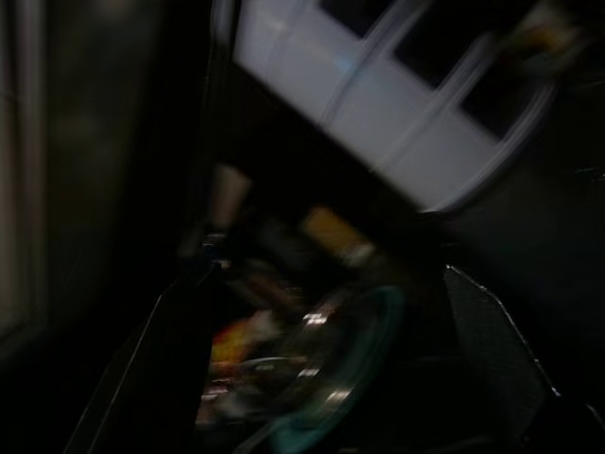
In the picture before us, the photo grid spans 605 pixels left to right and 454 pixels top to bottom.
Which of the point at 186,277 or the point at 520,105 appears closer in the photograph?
the point at 186,277

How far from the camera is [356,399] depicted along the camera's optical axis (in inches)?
14.02

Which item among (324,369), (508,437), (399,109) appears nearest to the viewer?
(508,437)

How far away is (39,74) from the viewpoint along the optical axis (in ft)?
1.759

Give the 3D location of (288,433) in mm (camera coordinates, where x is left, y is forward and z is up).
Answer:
(12, 414, -229)

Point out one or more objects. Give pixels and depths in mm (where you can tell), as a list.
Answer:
- shiny bowl (284, 379)
- white tiered rack (396, 113): 486 mm

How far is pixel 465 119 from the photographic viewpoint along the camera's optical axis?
452 mm

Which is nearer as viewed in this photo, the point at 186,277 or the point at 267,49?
the point at 186,277

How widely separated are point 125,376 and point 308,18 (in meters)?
0.492

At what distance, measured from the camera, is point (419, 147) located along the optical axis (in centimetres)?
49.2

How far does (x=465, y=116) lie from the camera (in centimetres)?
45.2

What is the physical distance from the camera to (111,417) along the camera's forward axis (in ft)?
0.204

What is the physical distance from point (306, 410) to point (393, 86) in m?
0.386

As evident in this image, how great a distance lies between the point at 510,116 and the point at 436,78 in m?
0.100

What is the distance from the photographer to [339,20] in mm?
463

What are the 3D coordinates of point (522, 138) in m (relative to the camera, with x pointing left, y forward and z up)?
(-0.257, 0.440, 0.097)

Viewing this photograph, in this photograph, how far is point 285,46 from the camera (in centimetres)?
50.8

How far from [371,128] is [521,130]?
0.179 meters
